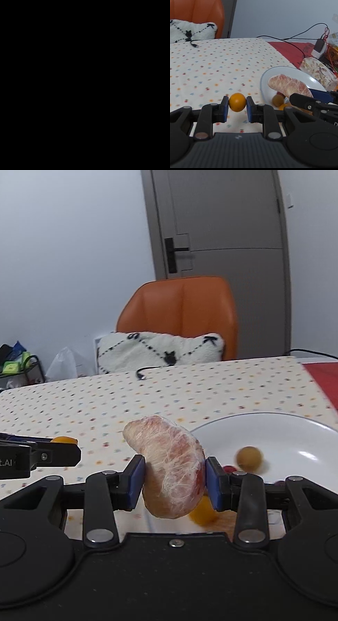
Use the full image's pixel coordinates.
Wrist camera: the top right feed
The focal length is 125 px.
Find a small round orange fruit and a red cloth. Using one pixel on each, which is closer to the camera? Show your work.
Small round orange fruit: pixel (237, 102), depth: about 14.7 cm
Red cloth: pixel (294, 51), depth: about 54.4 cm
Comparison: 14.7 < 54.4
Closer: small round orange fruit
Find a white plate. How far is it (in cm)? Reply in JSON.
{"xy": [303, 75], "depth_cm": 32.9}
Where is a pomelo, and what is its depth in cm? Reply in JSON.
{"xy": [288, 86], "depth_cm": 18.3}
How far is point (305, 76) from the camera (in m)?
0.33
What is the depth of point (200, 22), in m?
0.79
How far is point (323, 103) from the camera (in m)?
0.12
